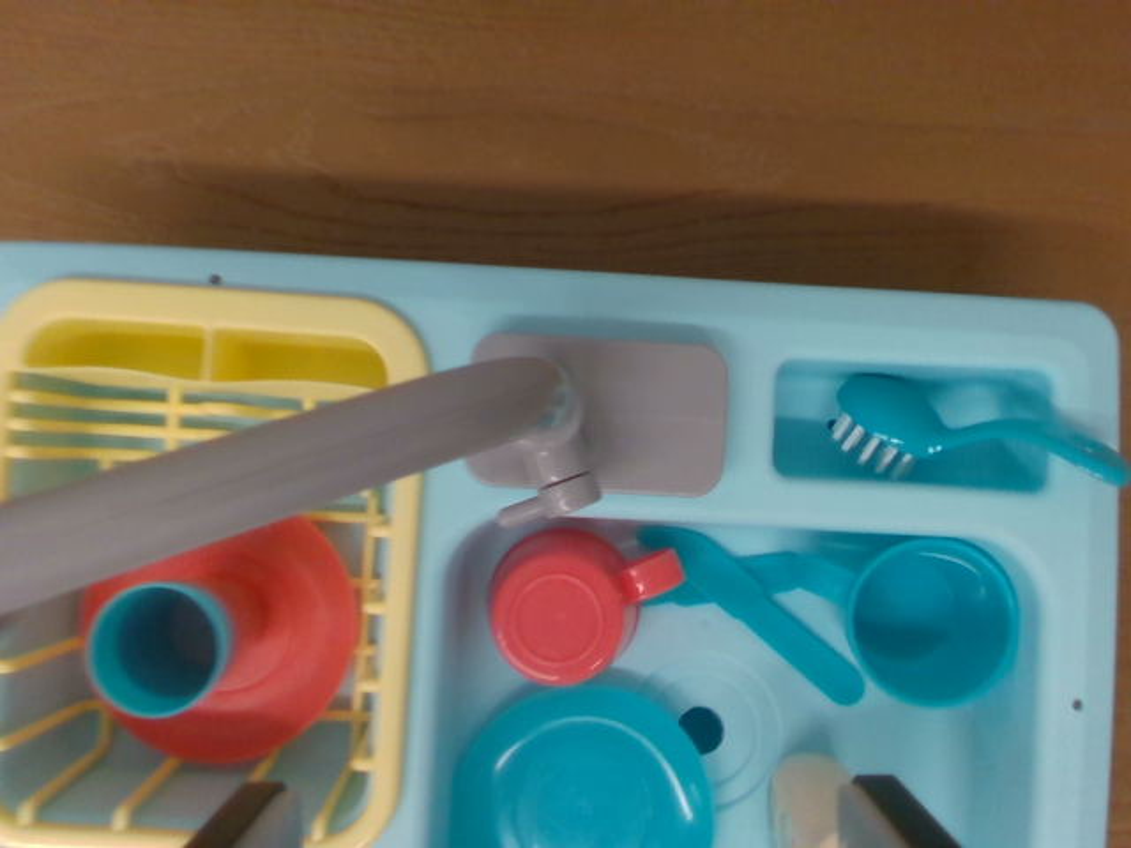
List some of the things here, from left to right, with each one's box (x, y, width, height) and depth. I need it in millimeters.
- yellow dish rack: [0, 279, 428, 569]; 367 mm
- light blue toy sink: [0, 244, 1119, 604]; 368 mm
- gray toy faucet: [0, 357, 601, 256]; 171 mm
- red plate: [81, 518, 276, 245]; 397 mm
- blue cup: [87, 583, 146, 136]; 365 mm
- blue bowl: [449, 685, 265, 163]; 411 mm
- red cup: [490, 528, 194, 157]; 374 mm
- beige cylindrical object: [770, 754, 80, 94]; 383 mm
- blue cup: [793, 539, 227, 168]; 416 mm
- blue brush: [831, 375, 296, 113]; 370 mm

